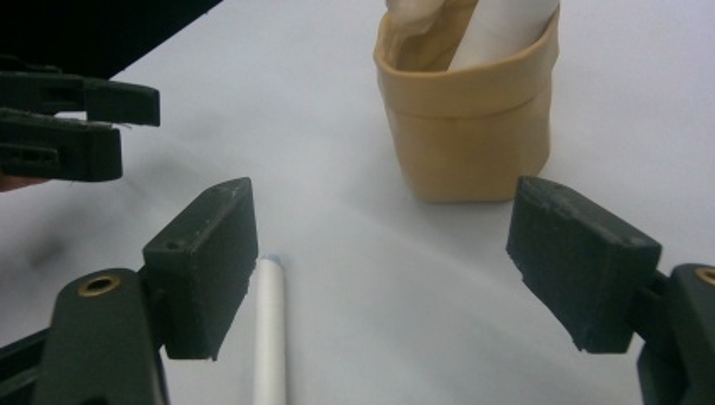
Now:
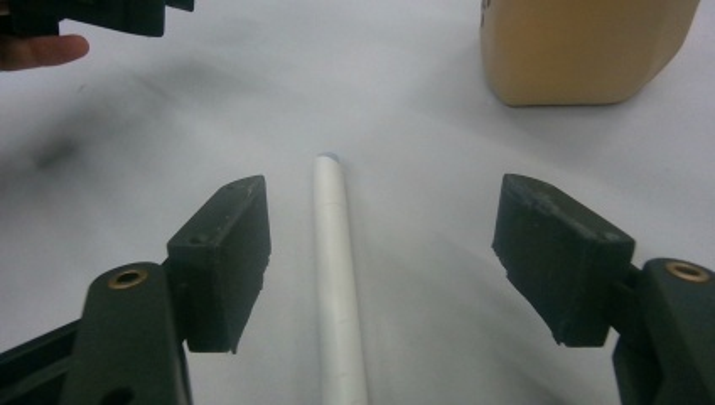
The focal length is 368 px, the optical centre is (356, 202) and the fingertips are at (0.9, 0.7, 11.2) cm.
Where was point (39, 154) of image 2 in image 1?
[33, 253]
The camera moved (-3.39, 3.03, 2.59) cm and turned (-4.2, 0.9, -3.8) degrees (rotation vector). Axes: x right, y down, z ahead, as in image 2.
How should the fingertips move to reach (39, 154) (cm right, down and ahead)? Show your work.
Same point in image 1: (33, 253)
Lens distortion: small
Without the rotation = (33, 253) rotated by (4.2, -0.9, 3.8) degrees = (23, 204)
Shift in y = 204 − 154 = 50 px
Pixels from centre = 204 − 202 = 2 px
Depth = (focal length × move down − pixels from centre × move ahead) ÷ shift = (368 × 3.03 − 2 × 2.59) ÷ 50 = (1115.04 − 5.18) ÷ 50 = 1109.86 ÷ 50 = 22.2 cm
Right of the camera ≈ -19.4 cm
Down from the camera ≈ -2.9 cm
Offset = (right, down, depth) − fingertips = (-19.4, -2.9, 22.2) − (0.9, 0.7, 11.2) = (-20.3, -3.6, 11.0) cm
If I closed now, would that point be between the fingertips? no
